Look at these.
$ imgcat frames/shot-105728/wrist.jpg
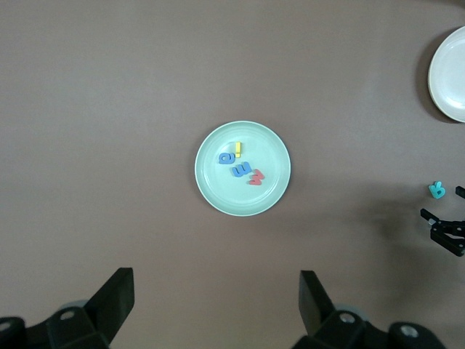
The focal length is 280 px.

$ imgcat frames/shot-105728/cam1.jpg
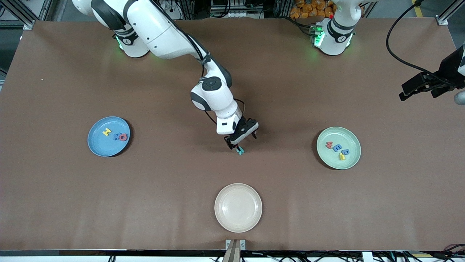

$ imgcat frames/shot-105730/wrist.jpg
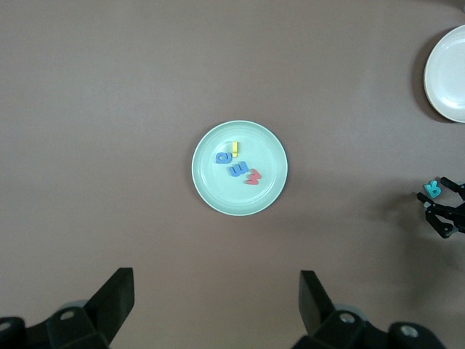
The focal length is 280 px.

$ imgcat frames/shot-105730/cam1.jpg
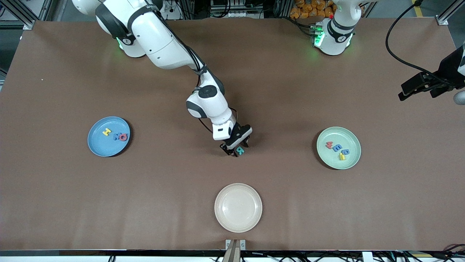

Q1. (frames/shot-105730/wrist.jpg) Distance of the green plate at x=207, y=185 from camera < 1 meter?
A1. Yes.

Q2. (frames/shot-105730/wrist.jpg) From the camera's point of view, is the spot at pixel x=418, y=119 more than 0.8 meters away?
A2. No.

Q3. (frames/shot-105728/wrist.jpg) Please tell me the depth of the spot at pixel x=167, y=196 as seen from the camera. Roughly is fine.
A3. 0.62 meters.

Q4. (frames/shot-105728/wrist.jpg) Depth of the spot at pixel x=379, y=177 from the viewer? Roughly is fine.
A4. 0.62 meters.

